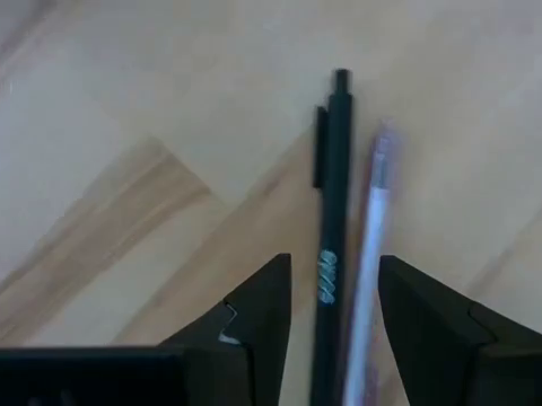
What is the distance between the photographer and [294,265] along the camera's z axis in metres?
0.136

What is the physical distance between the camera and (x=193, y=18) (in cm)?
13.6

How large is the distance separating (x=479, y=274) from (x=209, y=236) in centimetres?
10.4

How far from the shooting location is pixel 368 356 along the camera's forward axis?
132 millimetres

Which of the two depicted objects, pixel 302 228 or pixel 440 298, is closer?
pixel 440 298

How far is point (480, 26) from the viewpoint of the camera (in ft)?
0.433

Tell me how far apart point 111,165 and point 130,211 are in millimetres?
18

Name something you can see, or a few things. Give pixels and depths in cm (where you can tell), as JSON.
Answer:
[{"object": "dark pen", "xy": [330, 254], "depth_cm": 12.8}, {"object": "clear pinkish pen", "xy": [369, 241]}]

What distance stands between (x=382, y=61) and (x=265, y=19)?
0.046 m

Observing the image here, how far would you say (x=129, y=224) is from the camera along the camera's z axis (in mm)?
138

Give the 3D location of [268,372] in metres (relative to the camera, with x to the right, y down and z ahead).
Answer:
(0.000, 0.033, 0.071)

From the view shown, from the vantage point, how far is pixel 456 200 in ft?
0.438

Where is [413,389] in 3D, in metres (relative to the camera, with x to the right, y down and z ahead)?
(0.032, 0.042, 0.078)

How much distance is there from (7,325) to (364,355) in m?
0.131

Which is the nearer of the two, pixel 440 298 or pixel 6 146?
pixel 440 298

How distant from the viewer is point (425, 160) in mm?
134

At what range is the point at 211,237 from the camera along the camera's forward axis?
0.448 feet
